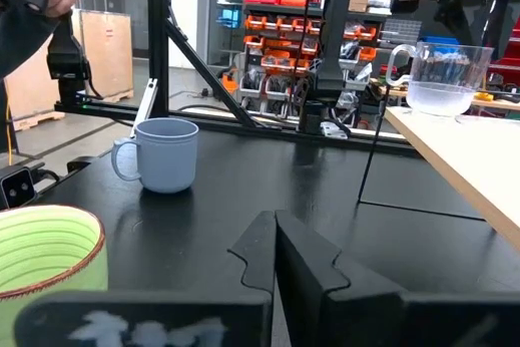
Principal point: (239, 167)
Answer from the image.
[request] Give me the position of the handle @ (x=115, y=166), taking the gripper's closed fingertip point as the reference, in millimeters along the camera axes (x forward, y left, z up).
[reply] (339, 184, 20)
